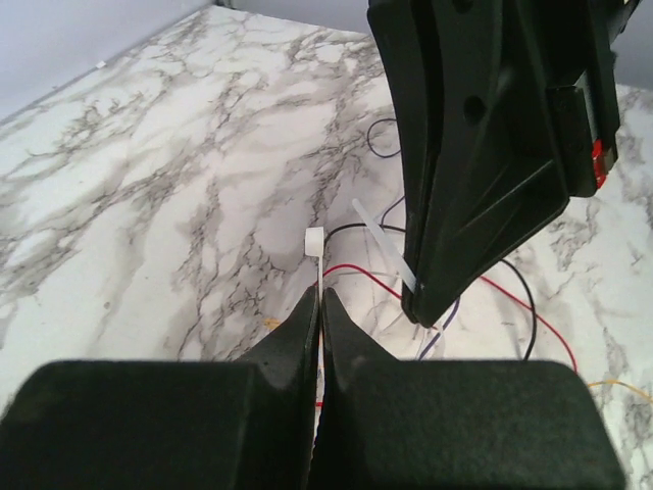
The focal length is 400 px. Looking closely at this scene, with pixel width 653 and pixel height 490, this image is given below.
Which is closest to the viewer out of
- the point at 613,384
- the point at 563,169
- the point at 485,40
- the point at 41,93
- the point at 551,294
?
the point at 485,40

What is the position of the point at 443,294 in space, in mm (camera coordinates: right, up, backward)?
(45, -18, -152)

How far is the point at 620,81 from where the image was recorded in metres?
0.555

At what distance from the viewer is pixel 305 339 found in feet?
0.313

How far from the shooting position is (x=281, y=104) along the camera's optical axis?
18.31 inches

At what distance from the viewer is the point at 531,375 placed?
0.034 meters

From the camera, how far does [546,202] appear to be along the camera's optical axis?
6.37 inches

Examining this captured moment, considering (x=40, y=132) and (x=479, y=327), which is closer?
(x=479, y=327)

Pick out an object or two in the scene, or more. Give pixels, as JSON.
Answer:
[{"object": "zip tie", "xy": [316, 245]}]

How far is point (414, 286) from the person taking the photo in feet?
0.497

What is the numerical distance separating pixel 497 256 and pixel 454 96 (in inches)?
2.55

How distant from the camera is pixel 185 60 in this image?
1.756ft

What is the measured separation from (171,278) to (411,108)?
23.3 centimetres

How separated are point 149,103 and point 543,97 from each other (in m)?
0.453

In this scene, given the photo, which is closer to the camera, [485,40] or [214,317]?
[485,40]

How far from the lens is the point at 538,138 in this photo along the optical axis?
146 mm

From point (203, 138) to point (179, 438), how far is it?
1.411 ft

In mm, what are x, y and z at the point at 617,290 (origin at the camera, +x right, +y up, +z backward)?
(222, -33, -301)
